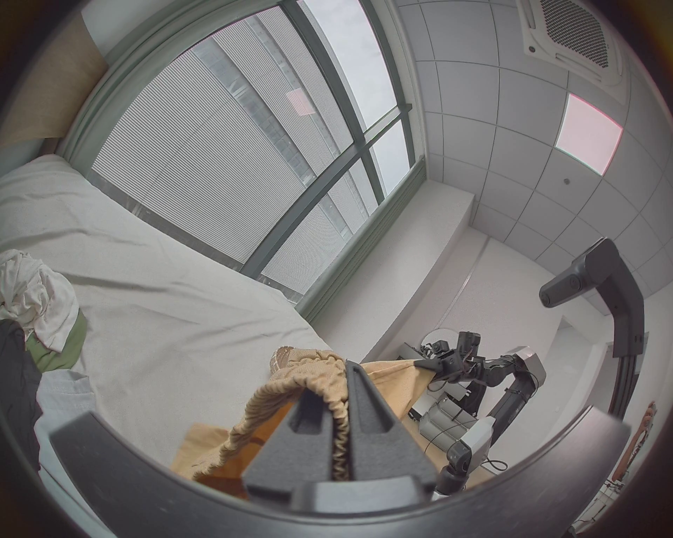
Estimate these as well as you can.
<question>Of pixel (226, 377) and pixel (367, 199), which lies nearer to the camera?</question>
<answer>pixel (226, 377)</answer>
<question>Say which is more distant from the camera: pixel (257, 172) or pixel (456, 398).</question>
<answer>pixel (456, 398)</answer>
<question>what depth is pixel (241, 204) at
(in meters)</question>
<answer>1.20</answer>
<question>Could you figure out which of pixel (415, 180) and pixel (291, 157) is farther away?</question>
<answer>pixel (415, 180)</answer>
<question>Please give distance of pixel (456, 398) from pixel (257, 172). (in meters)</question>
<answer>3.00</answer>
